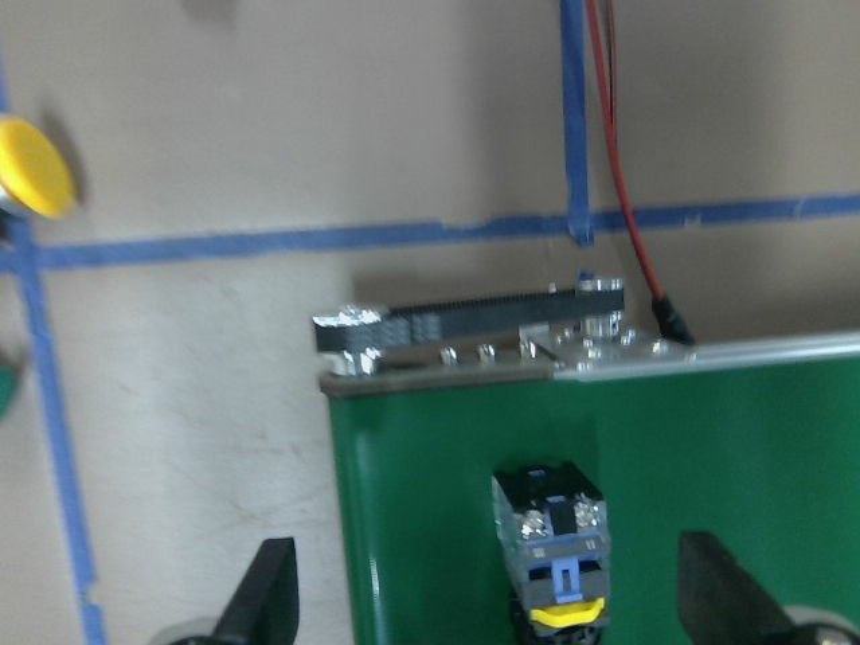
### Tell me how far the end effector's fingertips are from the yellow button near <34, 171>.
A) 34.0 cm
B) 21.5 cm
B) 21.5 cm

